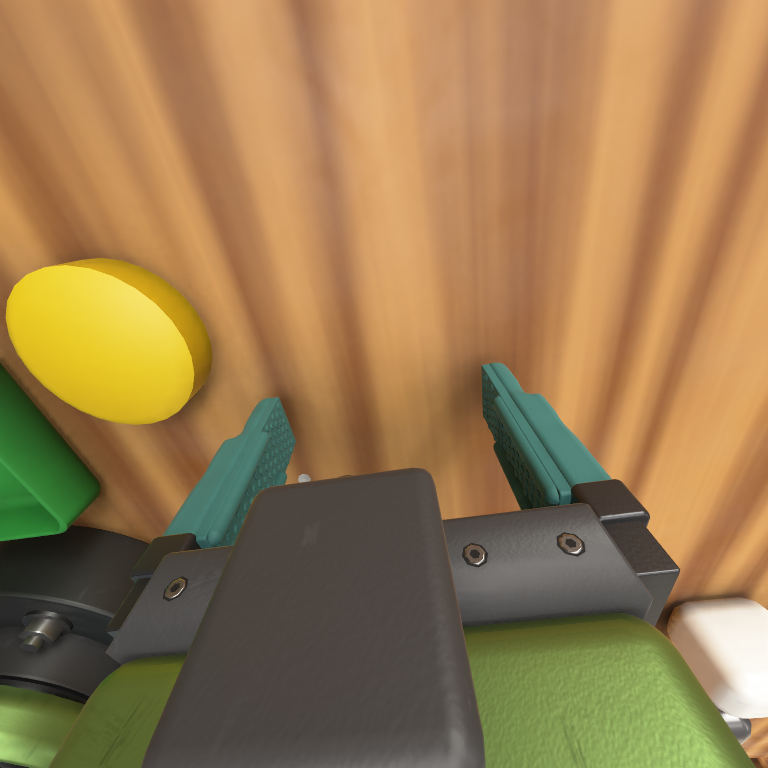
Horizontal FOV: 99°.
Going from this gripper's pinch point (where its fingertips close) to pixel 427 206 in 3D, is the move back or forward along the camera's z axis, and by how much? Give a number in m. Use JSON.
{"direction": "back", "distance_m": 0.028}

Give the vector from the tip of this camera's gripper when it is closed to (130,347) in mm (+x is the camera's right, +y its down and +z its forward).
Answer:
(-103, -25, -24)

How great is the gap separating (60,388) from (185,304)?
0.216 feet

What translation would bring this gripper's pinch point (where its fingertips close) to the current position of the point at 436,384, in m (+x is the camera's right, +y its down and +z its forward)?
(0.028, -0.010, 0.012)

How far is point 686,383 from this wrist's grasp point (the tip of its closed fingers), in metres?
0.16

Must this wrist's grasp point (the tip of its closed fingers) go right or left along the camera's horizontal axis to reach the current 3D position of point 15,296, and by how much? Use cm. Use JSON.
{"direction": "left", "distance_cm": 14.2}

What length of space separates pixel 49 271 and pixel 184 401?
67mm

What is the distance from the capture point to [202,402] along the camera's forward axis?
0.571 ft

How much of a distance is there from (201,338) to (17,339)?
67mm

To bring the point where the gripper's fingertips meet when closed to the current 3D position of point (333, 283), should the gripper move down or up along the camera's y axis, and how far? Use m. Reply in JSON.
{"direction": "up", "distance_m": 0.055}

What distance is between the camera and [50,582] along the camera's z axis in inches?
7.50

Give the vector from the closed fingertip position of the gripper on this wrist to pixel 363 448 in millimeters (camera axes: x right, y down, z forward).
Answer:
(-11, 27, 33)

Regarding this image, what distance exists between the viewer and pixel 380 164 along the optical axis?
12.3cm

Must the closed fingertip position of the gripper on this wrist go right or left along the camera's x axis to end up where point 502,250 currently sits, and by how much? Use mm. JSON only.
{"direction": "right", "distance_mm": 51}

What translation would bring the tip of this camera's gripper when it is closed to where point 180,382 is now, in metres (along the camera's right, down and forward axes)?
(-0.089, -0.011, -0.014)

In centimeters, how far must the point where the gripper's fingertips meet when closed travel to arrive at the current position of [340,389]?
2.7

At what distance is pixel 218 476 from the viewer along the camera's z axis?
11.0 cm

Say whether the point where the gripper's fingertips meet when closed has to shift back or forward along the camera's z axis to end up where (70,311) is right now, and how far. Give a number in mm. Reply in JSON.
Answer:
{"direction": "back", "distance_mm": 32}

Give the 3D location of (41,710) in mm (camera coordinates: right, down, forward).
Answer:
(-176, 167, 167)

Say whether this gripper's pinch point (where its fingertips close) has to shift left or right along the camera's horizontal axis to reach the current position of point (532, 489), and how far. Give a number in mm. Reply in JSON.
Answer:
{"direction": "right", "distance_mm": 47}
